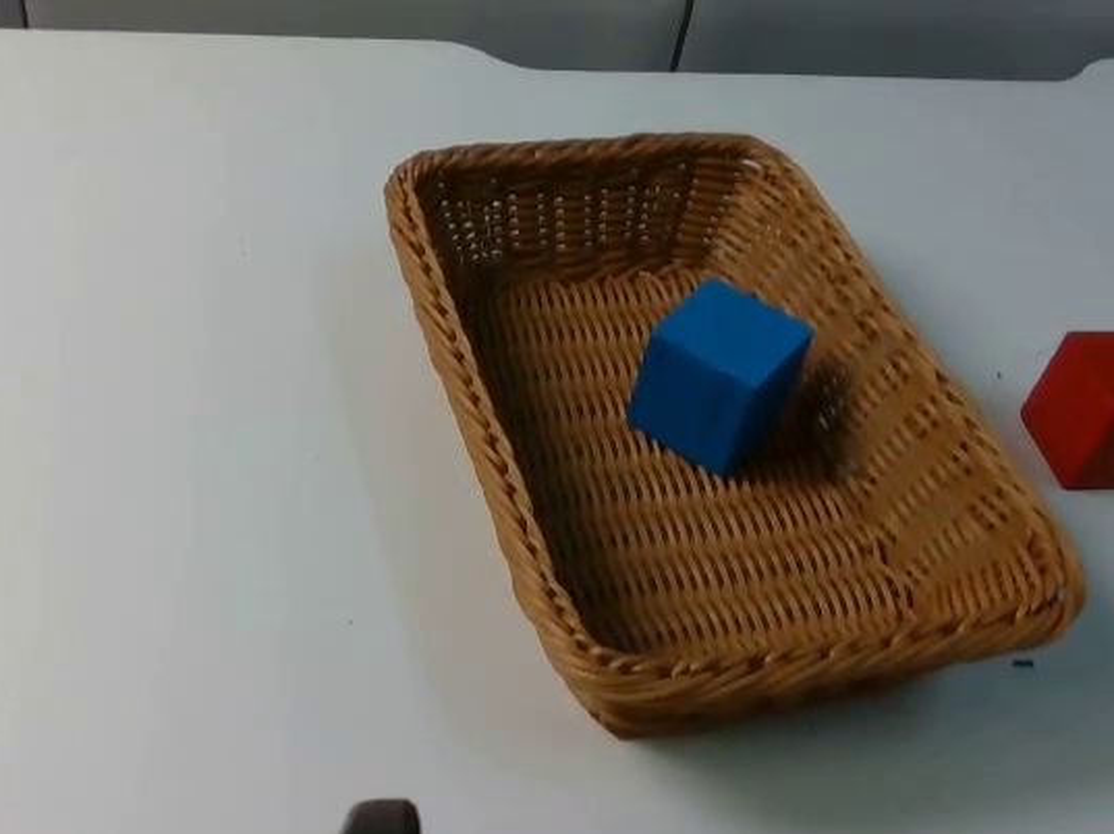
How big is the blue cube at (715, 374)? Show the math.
True size ≈ 6.9 cm
Edge pixels: (676, 451), (754, 300)
Size in pixels = √((754 - 676)² + (451 - 300)²) = 170 px
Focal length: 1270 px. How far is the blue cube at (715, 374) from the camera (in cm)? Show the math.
Depth = focal length × true size / size in pixels = 1270 × 6.9 / 170 = 51.5 cm
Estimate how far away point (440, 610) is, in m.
0.492
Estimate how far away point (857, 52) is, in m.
0.838
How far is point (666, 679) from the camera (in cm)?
39.9
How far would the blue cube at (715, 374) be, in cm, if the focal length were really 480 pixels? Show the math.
Depth = focal length × true size / size in pixels = 480 × 6.9 / 170 = 19.5 cm
